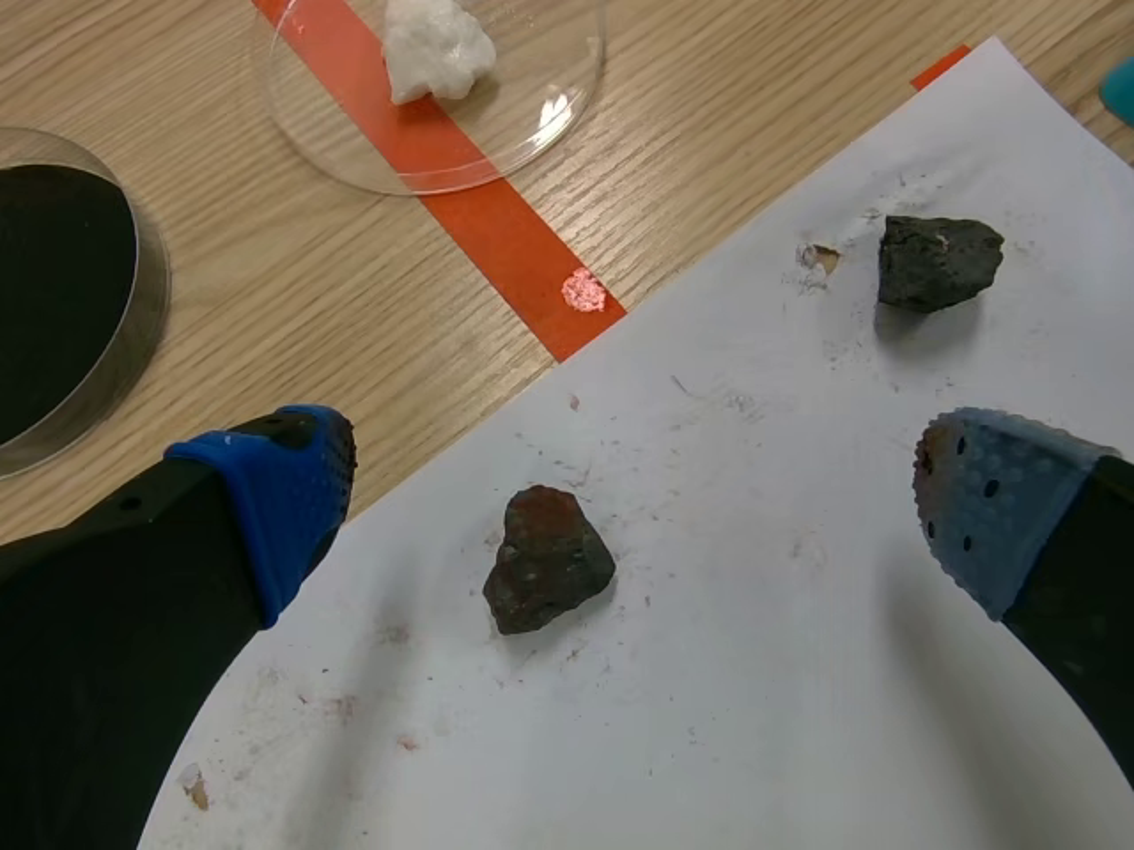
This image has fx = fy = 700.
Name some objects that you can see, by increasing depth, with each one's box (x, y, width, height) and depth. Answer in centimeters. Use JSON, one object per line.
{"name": "dark reddish-brown rock", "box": [484, 485, 131, 149], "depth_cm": 12.7}
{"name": "white paper sheet", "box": [144, 42, 990, 808], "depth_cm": 13.7}
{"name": "dark gray rock", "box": [879, 216, 124, 97], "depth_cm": 14.1}
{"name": "clear glass dish", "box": [0, 128, 170, 350], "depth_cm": 16.0}
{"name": "round container", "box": [0, 128, 170, 350], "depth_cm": 16.7}
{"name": "white rock", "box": [384, 0, 112, 104], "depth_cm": 16.8}
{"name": "black powder", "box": [0, 165, 136, 279], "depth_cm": 17.1}
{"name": "round container", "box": [252, 0, 354, 195], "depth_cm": 18.5}

